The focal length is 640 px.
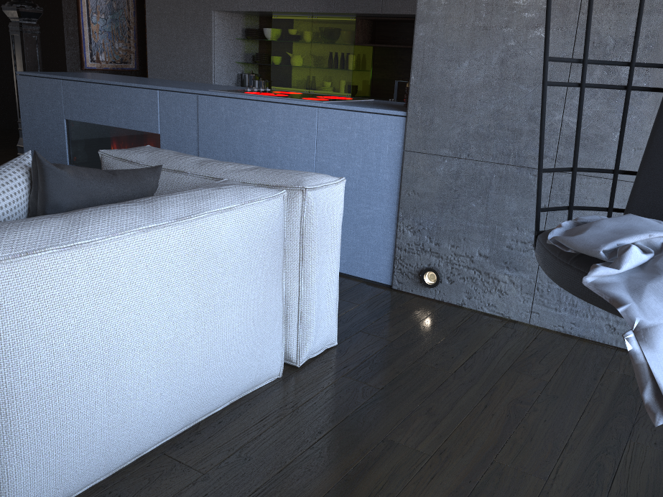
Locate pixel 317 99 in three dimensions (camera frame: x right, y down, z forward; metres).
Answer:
(-0.07, -0.77, 3.29)

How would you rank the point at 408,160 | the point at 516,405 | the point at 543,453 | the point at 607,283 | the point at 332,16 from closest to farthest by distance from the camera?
the point at 607,283, the point at 543,453, the point at 516,405, the point at 408,160, the point at 332,16

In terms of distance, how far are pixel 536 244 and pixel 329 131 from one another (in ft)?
5.61

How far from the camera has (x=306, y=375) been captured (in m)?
2.20

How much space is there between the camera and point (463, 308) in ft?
9.49

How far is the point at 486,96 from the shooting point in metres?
2.63

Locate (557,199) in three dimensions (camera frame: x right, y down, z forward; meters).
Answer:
(0.91, -0.20, 2.56)

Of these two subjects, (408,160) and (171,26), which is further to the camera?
(171,26)

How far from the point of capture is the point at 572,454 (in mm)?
1822

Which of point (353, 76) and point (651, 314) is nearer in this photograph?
point (651, 314)

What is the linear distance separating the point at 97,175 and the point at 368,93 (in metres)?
4.76

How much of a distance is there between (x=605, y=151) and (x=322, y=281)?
120 centimetres

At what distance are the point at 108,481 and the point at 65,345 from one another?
44cm

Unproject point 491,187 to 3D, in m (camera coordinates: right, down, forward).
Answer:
(0.68, -0.26, 2.70)

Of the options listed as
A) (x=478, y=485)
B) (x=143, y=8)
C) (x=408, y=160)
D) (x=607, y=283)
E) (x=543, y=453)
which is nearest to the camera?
(x=607, y=283)

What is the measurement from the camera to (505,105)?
2.60 m

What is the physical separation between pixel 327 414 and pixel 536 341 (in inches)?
41.6

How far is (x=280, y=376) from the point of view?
7.16 feet

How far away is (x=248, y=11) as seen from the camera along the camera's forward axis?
6.15 meters

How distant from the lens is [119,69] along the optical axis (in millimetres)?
7514

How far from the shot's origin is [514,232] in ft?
8.82

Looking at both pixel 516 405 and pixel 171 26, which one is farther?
pixel 171 26

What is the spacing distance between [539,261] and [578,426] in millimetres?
761
